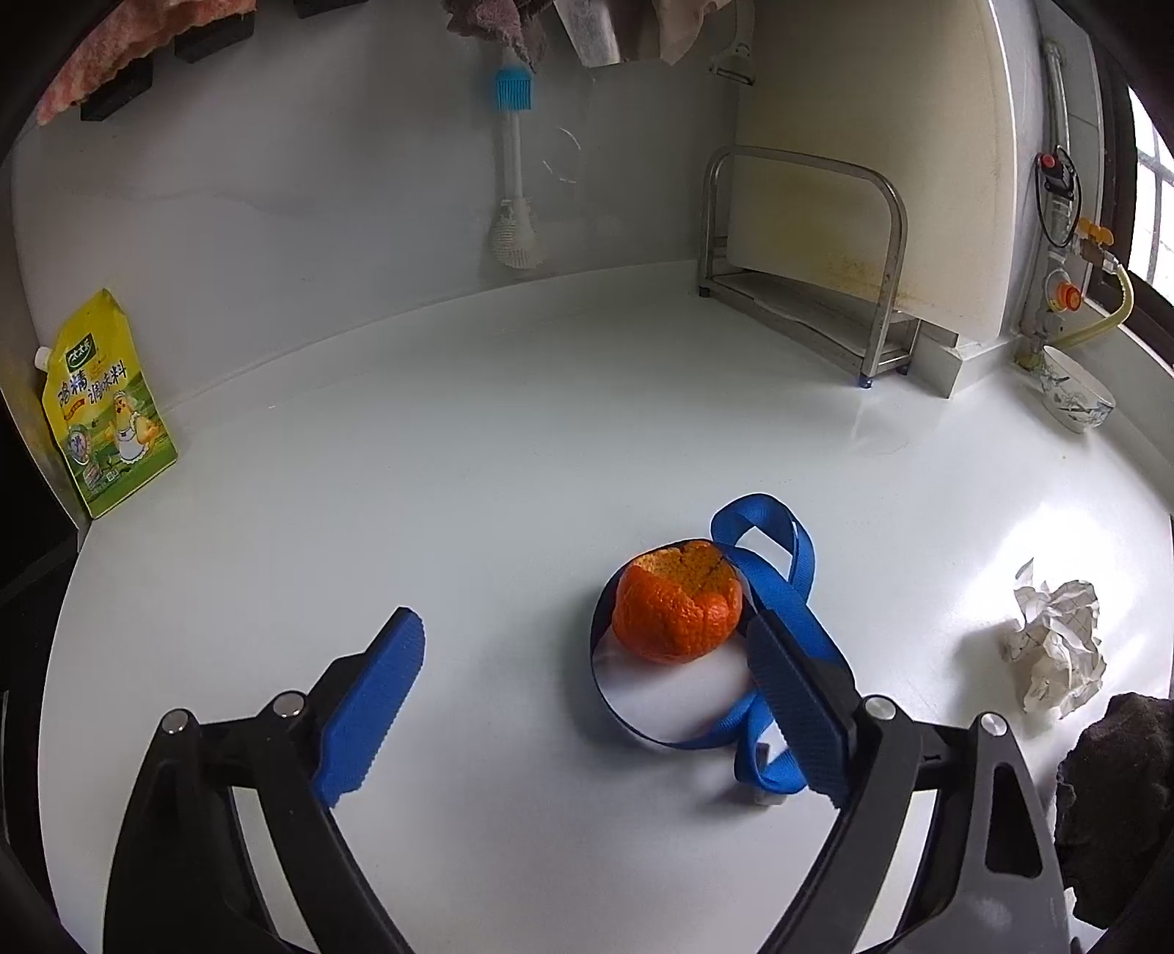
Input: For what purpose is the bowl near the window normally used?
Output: Holding food or liquids.
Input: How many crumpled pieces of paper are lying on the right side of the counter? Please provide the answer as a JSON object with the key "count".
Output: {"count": 1}
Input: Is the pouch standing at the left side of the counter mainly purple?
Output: No, it is mainly yellow and green.
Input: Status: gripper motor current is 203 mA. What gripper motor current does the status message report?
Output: The reported gripper motor current is 203 mA.
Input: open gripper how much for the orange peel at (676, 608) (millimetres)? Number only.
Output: 46
